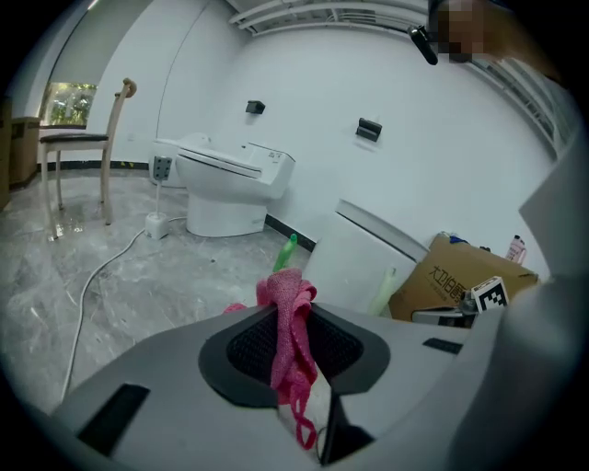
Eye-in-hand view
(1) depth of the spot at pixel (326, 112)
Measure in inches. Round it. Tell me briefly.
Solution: The estimated depth of the spot at pixel (326, 112) from the camera is 35in.
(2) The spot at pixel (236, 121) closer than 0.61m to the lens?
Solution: nope
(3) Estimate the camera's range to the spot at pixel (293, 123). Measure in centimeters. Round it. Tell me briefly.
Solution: Along the camera's viewing axis, the spot at pixel (293, 123) is 102cm out.
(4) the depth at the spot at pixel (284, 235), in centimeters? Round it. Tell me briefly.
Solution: The range from the camera to the spot at pixel (284, 235) is 125cm.
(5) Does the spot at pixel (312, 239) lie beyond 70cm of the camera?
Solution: yep
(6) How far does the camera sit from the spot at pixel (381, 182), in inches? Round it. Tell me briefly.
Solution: The z-distance from the camera to the spot at pixel (381, 182) is 34in.
